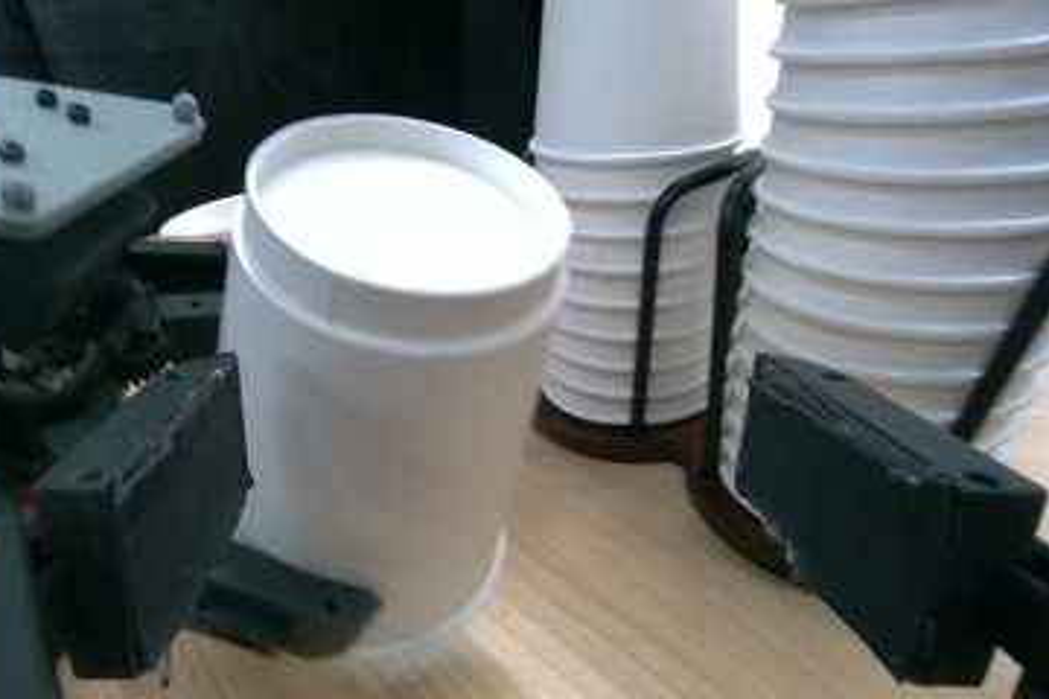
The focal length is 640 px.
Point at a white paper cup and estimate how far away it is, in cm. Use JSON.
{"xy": [389, 321], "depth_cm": 10.2}
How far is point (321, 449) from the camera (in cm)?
11.9
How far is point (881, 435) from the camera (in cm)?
7.2
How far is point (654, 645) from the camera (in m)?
0.210
